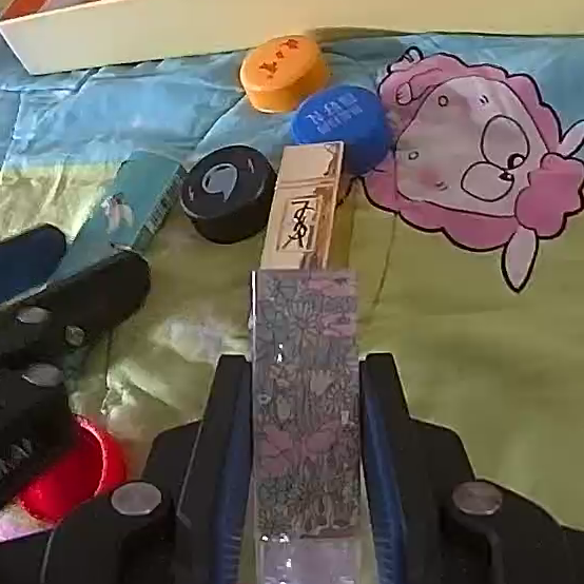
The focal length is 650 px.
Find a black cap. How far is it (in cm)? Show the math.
Position in the image: (231, 186)
Opposite edges: (188, 216), (273, 173)
Span in the image = √((273 - 188)² + (216 - 173)²) = 95 px
Actual span ≈ 2.9 cm
Distance = focal length · actual span / span in the image = 650 · 2.9 / 95 = 19.8 cm
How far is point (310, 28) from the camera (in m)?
0.23
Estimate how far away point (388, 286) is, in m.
0.17
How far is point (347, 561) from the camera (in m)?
0.10
